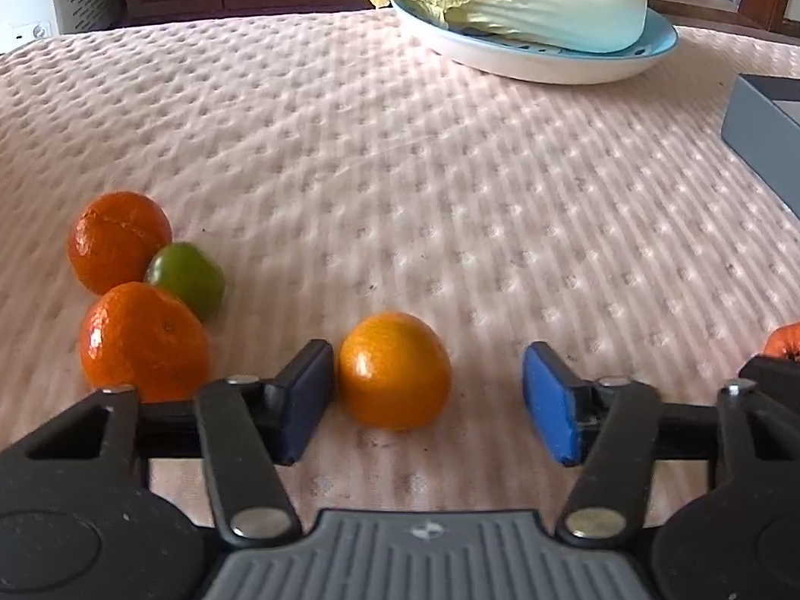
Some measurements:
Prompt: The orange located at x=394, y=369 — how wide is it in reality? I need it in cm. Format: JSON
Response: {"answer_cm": 3.2}

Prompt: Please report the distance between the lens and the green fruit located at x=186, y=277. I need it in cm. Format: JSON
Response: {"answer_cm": 17.0}

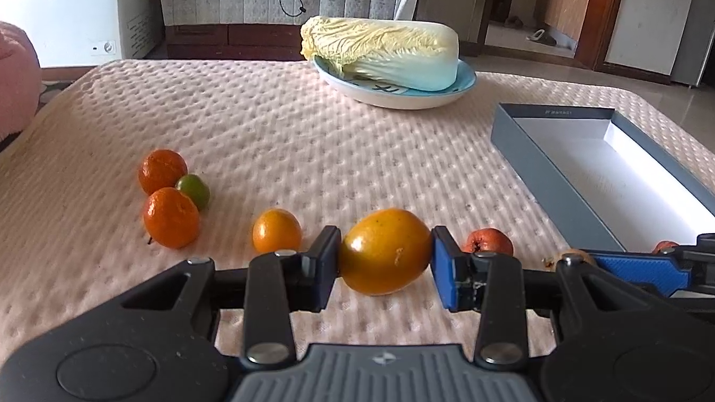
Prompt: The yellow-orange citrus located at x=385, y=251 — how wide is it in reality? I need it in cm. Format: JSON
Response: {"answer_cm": 3.7}

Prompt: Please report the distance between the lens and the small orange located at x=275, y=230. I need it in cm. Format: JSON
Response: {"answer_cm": 23.2}

